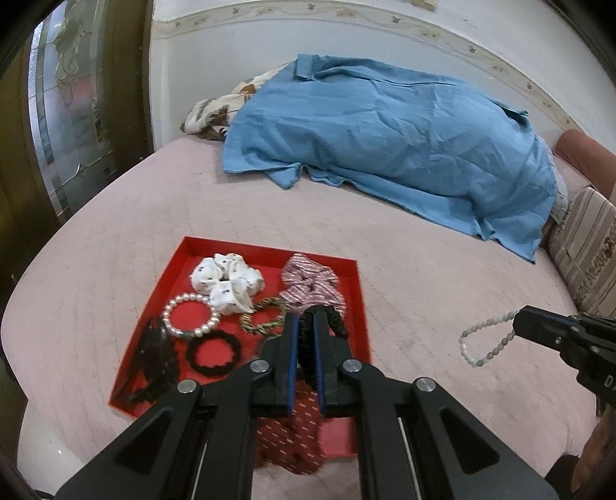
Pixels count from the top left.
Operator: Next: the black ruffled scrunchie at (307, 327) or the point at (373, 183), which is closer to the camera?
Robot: black ruffled scrunchie at (307, 327)
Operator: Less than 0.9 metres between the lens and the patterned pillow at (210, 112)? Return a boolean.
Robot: true
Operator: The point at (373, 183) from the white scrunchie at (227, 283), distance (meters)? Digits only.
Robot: 0.431
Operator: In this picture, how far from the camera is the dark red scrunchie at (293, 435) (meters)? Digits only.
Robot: 0.122
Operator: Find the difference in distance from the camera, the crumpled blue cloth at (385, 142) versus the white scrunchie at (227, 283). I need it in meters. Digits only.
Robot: 0.233
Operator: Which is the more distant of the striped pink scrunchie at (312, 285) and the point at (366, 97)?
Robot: point at (366, 97)
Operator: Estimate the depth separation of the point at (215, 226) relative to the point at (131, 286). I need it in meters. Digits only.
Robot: 0.113
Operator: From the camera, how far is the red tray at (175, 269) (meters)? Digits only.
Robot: 0.266
